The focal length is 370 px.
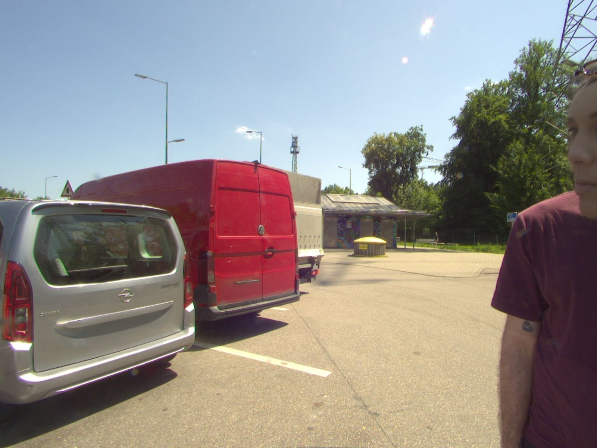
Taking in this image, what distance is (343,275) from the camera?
43.8 feet

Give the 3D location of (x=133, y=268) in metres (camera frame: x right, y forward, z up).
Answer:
(-1.52, 3.49, -0.39)

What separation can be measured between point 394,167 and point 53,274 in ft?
207

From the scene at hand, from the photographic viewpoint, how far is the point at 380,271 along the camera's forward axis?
47.1 feet

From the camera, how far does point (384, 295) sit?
8984mm

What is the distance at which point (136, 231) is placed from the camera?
441 cm

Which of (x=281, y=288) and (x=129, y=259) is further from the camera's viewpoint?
(x=281, y=288)

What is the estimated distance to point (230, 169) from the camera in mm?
5268

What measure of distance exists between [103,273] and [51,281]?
37cm

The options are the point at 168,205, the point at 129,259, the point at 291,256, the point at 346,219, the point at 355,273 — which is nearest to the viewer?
the point at 129,259

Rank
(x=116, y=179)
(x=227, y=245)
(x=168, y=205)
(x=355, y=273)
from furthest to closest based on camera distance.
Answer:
(x=355, y=273) → (x=116, y=179) → (x=168, y=205) → (x=227, y=245)

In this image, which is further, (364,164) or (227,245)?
(364,164)

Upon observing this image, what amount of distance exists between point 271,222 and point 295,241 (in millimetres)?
672

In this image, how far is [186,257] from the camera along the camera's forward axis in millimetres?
4219

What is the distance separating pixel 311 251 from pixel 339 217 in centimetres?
2043

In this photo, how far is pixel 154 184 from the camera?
5.90 m

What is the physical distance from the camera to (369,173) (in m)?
67.5

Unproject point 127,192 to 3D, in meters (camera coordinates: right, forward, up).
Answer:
(-2.91, 6.45, 0.51)

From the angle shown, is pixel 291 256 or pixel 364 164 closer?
pixel 291 256

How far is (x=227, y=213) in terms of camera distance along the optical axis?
5.16 m

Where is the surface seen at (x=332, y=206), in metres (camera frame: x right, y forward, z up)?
(2.70, 28.63, 1.30)

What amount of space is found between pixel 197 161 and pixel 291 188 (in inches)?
66.0

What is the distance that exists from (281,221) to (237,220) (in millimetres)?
906
